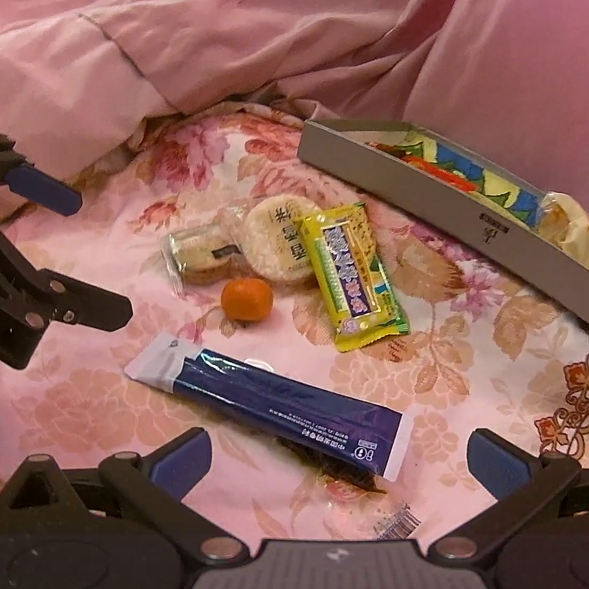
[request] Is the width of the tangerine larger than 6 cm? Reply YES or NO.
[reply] NO.
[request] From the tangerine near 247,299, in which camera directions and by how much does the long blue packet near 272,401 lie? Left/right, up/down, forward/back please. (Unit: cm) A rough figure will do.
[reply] 2 cm to the right / 6 cm down / 4 cm back.
